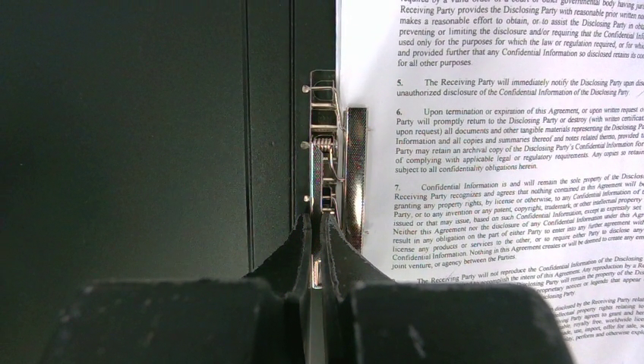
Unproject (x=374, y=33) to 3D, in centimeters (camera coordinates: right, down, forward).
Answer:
(2.5, -7.0, 15.3)

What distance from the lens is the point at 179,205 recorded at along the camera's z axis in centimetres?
22.8

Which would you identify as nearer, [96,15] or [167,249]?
[96,15]

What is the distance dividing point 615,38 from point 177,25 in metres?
0.24

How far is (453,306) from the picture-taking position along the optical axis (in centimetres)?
3.2

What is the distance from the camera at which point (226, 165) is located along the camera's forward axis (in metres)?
0.22

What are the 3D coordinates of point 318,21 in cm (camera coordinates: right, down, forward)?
(-0.1, -9.8, 19.8)

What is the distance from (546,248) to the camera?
18.2 cm

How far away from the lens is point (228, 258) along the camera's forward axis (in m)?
0.24

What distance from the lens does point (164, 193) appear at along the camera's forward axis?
225mm

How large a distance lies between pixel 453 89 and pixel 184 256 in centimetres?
20.7

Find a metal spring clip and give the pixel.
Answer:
[328, 144]

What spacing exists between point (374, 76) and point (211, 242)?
162 millimetres

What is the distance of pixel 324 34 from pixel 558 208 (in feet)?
0.55

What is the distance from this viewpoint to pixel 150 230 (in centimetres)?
23.1

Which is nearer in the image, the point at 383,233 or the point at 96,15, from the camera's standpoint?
the point at 383,233

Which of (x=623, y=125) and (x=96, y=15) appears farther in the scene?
(x=96, y=15)

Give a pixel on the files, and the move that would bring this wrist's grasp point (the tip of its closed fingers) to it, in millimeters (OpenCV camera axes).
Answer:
(494, 152), offset (89, -33, 16)

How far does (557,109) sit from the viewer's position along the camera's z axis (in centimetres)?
16.6
